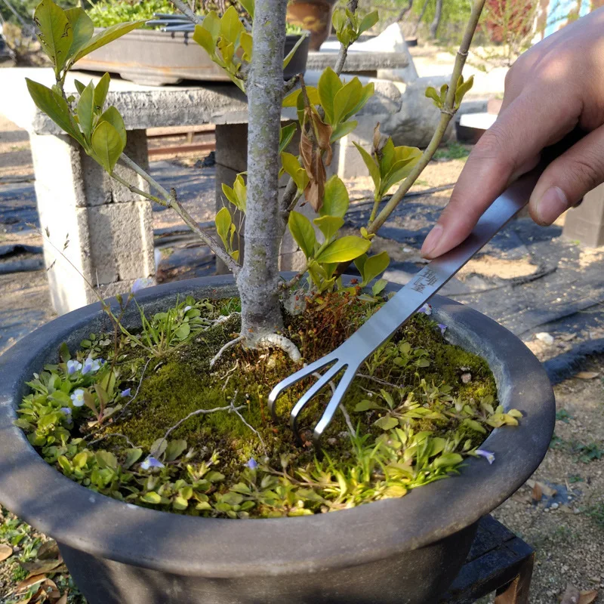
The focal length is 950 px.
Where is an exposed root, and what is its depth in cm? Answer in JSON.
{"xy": [281, 345], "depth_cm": 52.4}
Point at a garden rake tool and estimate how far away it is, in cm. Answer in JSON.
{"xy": [407, 303], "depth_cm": 44.4}
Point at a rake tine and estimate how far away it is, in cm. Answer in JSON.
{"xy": [333, 405], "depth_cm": 42.5}
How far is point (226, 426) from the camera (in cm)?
48.9
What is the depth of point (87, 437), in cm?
48.4
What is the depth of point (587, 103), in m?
0.47
